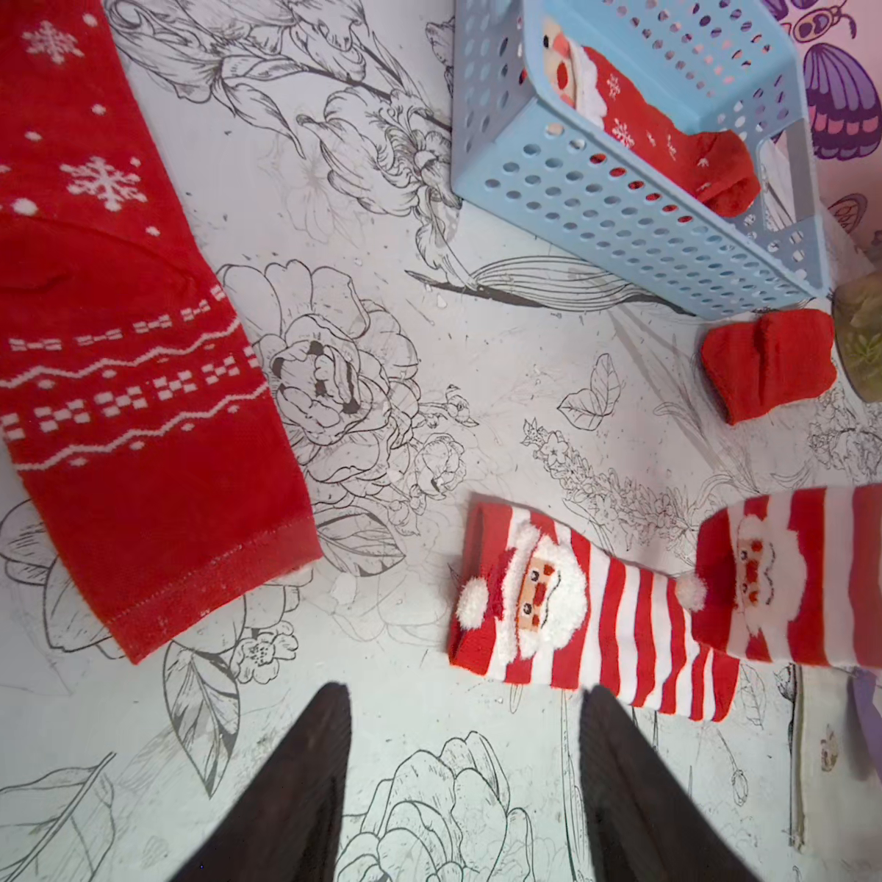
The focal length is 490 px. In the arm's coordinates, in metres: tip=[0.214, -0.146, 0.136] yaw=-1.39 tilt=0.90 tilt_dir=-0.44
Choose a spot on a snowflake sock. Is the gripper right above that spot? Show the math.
Snowflake sock: pixel (76, 320)
Spot straight below the gripper: (280, 631)
Gap right in the picture: about -0.077 m
Gap up in the picture: about 0.102 m
Picture right, in the arm's axes = (cos(yaw), sin(yaw)) = (cos(-1.39), sin(-1.39)) = (0.180, -0.984)
Picture up, in the arm's axes = (-sin(yaw), cos(yaw)) = (0.984, 0.180)
Move = gap right * picture right + gap up * picture up = -0.077 * (0.180, -0.984) + 0.102 * (0.984, 0.180) = (0.087, 0.094) m
Goal = tip + move = (0.214, -0.146) + (0.087, 0.094) = (0.301, -0.052) m
Length of the move = sqrt(0.087^2 + 0.094^2) = 0.128 m
Lined up (within 0.02 m)? 0.128 >= 0.02, so no
